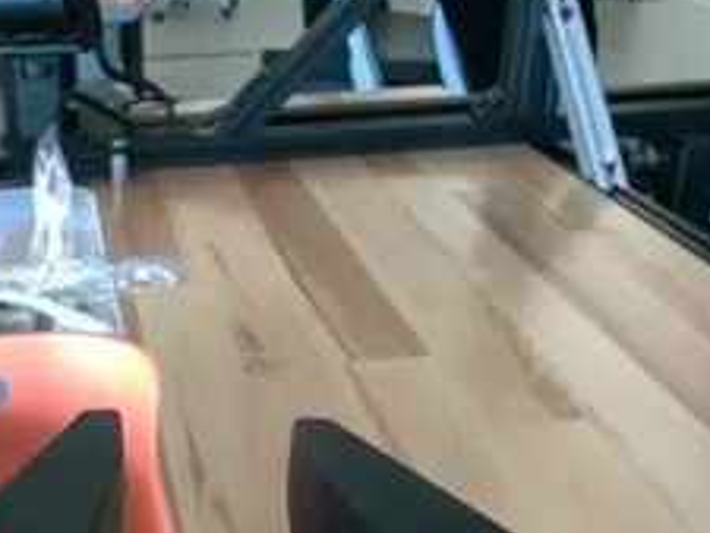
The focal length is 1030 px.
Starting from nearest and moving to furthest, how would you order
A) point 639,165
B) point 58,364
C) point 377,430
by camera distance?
point 58,364 → point 377,430 → point 639,165

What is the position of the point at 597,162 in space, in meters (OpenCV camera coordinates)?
(0.157, -0.070, 0.749)

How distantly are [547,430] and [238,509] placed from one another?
0.138 m

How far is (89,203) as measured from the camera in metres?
0.474

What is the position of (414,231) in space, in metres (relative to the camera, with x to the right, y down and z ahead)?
(0.032, -0.020, 0.641)

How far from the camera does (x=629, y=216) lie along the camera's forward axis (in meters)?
0.678

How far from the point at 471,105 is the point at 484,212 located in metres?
0.178

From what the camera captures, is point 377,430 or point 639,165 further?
point 639,165

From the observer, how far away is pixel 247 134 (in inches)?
30.19

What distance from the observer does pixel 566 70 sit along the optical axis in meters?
0.773

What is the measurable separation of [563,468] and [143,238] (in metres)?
0.297

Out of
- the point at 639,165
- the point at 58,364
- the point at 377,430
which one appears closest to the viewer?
the point at 58,364

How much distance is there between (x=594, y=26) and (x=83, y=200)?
1.544ft

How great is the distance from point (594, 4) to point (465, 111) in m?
0.117

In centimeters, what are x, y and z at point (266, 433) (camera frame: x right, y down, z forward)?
(-3.8, 7.0, 42.5)

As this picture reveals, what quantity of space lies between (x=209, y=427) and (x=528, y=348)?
16.6 centimetres

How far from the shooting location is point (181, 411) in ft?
1.429

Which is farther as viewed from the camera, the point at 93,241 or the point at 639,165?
the point at 639,165

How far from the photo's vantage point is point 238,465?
402 millimetres

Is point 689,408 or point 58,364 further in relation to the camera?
point 689,408

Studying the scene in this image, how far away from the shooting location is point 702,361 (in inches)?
19.98

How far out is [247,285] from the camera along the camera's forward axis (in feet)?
1.826

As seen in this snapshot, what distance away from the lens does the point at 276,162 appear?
0.758 m
